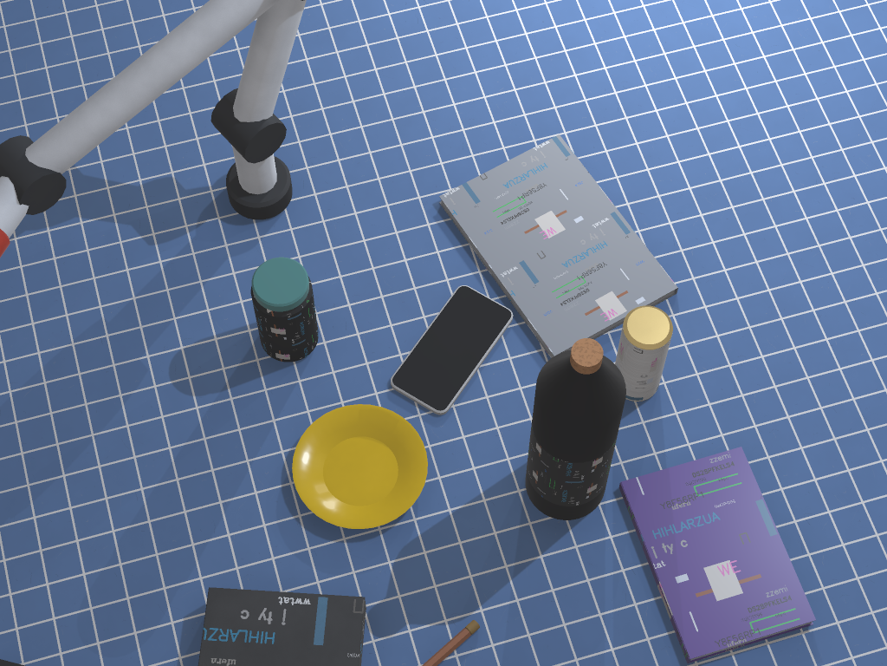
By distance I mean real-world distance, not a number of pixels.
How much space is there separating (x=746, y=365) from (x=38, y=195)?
805mm

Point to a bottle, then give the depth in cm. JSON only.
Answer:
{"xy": [573, 431], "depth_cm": 162.1}

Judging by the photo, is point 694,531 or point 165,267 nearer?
point 694,531

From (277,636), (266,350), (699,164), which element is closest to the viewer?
(277,636)

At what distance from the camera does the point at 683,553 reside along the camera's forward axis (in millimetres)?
1789

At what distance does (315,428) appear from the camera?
185.4 centimetres

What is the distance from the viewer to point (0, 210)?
1.77 metres

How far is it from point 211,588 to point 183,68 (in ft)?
1.77

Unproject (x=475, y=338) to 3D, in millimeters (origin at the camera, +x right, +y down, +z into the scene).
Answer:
(36, 6, 1917)

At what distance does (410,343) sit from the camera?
1923mm

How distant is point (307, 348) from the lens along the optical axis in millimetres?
1896

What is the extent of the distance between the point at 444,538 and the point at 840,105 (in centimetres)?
75.0

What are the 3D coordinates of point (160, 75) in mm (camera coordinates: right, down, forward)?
(-294, -268, 1749)

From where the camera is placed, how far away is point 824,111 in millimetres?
2076

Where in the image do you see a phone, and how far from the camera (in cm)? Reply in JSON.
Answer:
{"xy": [451, 349], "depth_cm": 191.1}

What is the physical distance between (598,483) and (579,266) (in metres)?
0.30

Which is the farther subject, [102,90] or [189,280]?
[189,280]

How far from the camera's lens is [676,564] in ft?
5.85

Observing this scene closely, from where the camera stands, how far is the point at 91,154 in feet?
6.71
